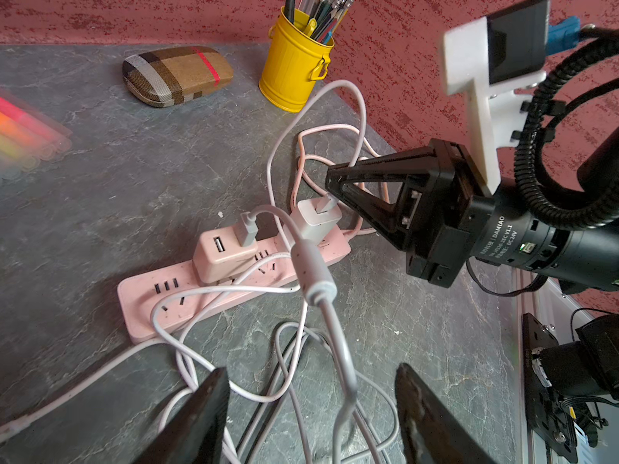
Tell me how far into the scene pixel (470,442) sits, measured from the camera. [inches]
I'd say 2.5 inches.
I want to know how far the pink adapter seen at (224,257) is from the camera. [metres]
Approximately 0.187 metres.
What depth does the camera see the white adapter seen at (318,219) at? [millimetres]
It's about 232 millimetres away.
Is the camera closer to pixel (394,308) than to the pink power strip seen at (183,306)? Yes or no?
no
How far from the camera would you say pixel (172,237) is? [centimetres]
25.4 centimetres from the camera.
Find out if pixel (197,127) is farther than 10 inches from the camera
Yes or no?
yes
